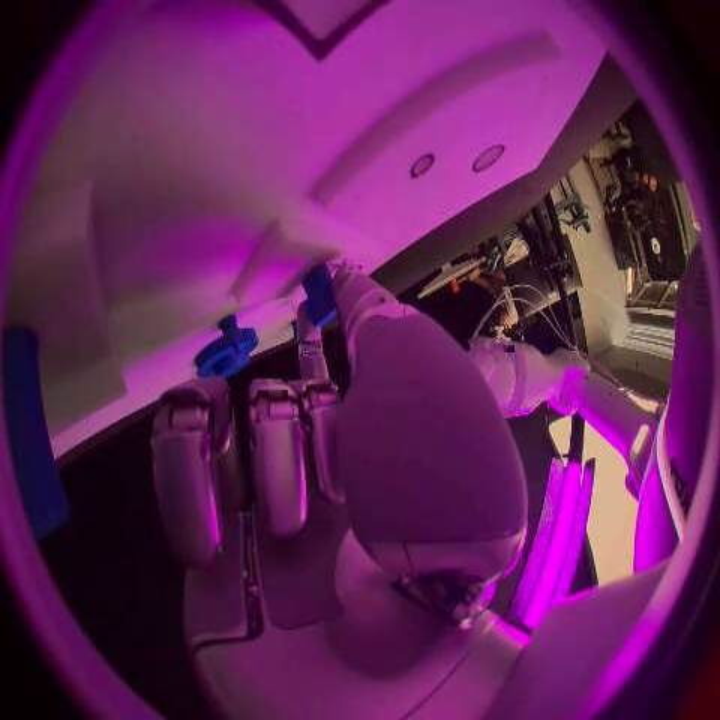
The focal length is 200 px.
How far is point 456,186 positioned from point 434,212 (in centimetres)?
3.0

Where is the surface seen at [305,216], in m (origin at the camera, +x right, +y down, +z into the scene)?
(-0.022, -0.051, 0.080)

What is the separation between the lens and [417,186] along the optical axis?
93 millimetres

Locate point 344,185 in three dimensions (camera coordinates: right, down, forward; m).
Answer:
(-0.004, -0.055, 0.069)

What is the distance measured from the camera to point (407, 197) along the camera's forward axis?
100 millimetres

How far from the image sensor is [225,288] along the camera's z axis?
9.4 centimetres

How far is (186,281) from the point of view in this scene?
6.8 centimetres

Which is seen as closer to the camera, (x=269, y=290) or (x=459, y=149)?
(x=459, y=149)

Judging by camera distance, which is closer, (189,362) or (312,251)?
(312,251)

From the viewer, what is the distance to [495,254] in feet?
3.308

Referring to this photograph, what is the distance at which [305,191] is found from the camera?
68 millimetres

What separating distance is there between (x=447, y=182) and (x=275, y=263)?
0.109 m

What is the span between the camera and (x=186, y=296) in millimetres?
75

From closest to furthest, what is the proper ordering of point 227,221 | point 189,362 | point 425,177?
1. point 227,221
2. point 425,177
3. point 189,362

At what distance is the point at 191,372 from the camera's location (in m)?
0.165

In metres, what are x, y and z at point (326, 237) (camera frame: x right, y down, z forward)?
(-0.015, -0.053, 0.102)

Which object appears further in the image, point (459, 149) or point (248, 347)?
point (248, 347)

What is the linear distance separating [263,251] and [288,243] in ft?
0.041

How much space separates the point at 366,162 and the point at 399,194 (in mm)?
38

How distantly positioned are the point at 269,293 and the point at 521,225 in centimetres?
66.9

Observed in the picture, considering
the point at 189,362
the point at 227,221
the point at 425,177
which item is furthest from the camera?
the point at 189,362

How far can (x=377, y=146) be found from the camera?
0.058 meters

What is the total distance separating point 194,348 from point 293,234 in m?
0.112
